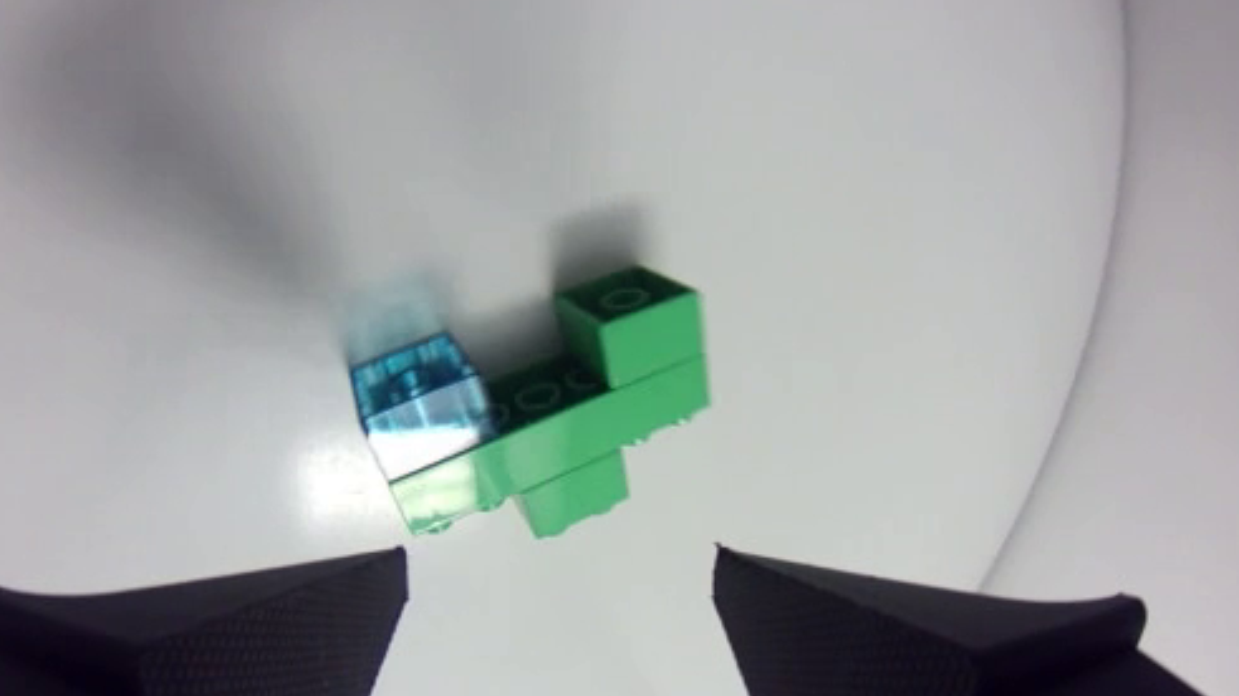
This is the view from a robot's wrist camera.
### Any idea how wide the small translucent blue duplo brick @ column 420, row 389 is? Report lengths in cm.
about 3 centimetres

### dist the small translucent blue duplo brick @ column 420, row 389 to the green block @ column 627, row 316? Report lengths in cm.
about 6 centimetres

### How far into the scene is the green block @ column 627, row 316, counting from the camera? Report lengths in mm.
about 146 millimetres

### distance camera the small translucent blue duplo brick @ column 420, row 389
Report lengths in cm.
about 14 centimetres

